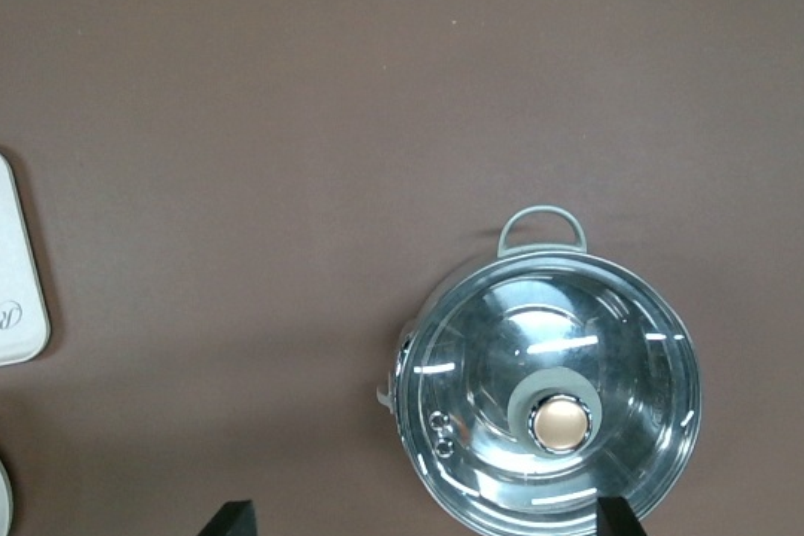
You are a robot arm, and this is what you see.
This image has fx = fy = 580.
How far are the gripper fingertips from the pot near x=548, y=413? 0.257 m
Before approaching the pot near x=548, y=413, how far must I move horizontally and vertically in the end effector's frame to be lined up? right 0.072 m, down 0.050 m
